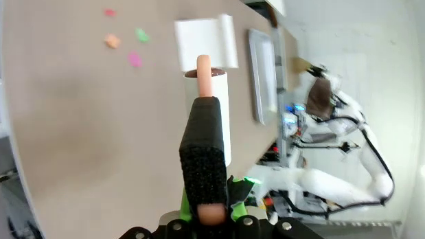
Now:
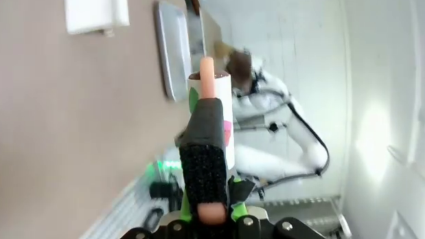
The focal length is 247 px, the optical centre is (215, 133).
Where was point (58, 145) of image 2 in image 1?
[172, 167]
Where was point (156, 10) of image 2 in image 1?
[247, 37]
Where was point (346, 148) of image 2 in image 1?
[412, 173]
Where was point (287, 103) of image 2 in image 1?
[361, 129]
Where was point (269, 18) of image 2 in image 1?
[345, 35]
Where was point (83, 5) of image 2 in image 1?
[196, 46]
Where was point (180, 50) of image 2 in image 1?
[266, 74]
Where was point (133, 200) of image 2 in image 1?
hidden
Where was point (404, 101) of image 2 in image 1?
out of view
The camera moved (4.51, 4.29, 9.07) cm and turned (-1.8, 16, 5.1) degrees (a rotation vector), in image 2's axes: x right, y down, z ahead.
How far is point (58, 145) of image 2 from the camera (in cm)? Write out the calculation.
Same point in image 1: (172, 167)
Lens distortion: too large to triangulate
Depth by eye ≈ 33.6 cm
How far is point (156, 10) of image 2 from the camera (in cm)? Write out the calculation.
Same point in image 1: (247, 37)
Lens distortion: too large to triangulate
Depth by eye ≈ 73.9 cm
